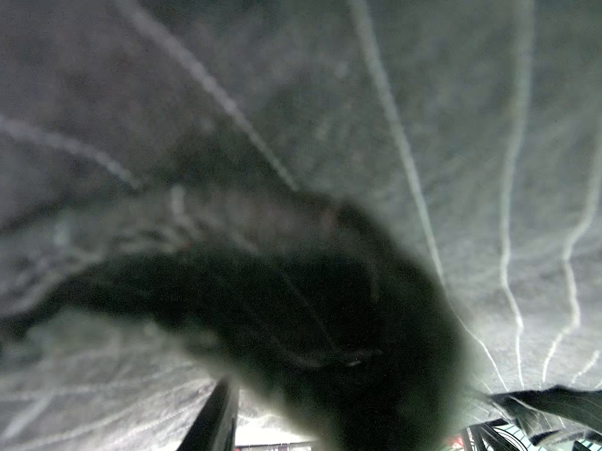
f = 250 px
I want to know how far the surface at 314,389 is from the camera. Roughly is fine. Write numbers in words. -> twelve centimetres
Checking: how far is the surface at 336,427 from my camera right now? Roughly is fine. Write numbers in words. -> seven centimetres
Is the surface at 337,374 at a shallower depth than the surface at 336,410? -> no
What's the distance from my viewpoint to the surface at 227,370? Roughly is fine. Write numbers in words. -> ten centimetres
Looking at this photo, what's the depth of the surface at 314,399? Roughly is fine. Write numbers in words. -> twelve centimetres
